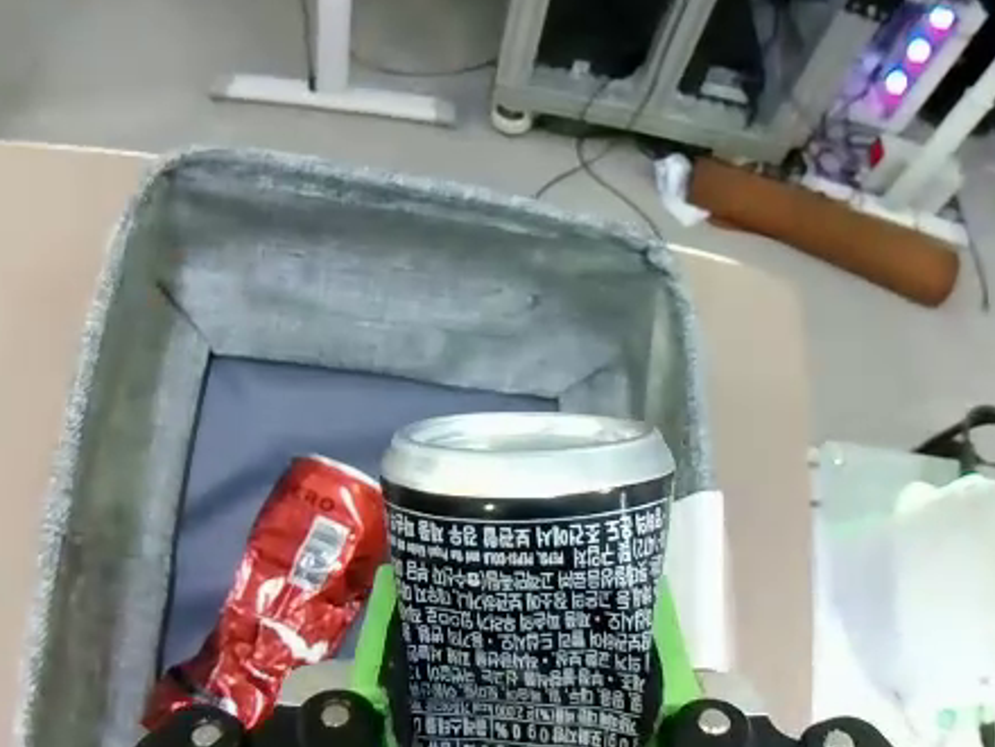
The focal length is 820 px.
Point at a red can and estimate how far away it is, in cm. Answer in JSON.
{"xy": [315, 548], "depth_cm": 29.7}
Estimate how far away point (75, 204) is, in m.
0.400
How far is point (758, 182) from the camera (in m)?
1.516
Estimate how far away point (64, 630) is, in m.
0.241
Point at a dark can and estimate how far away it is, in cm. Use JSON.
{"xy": [525, 519], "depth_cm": 12.0}
